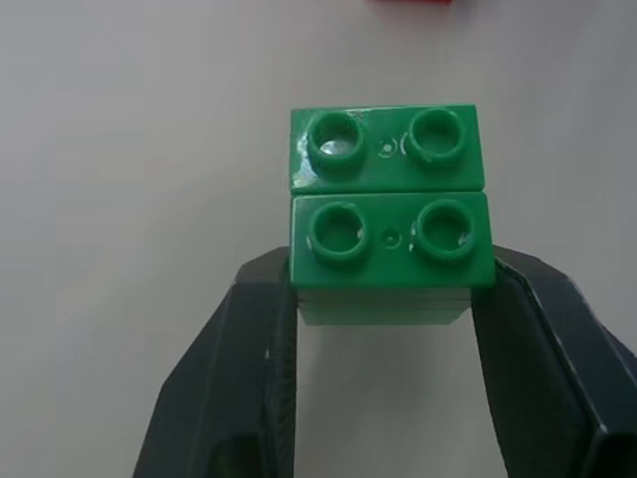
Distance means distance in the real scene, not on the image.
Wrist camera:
The Euclidean distance from the point at column 583, row 343 to the point at column 187, row 417 measures 5 centimetres.
The camera's distance to the point at column 402, row 172 is greater than its distance to the point at column 173, row 391 by 3 centimetres.
The 3D distance between the point at column 544, row 381 and the point at column 173, row 391 comes to 4 centimetres.
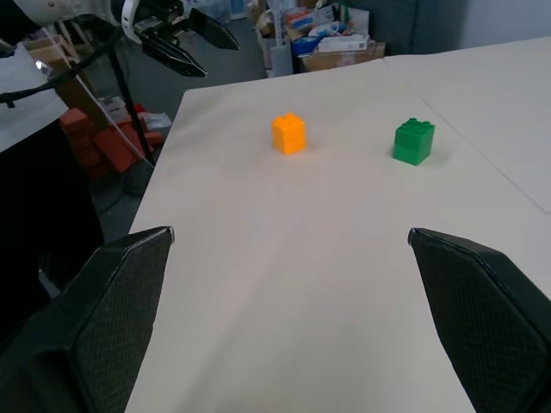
The Euclidean distance from the point at column 492, row 255 to the point at column 469, row 347 measures 2 centimetres.
The 3D distance between the point at column 284, row 147 and the point at column 453, row 122 comes to 22 centimetres.
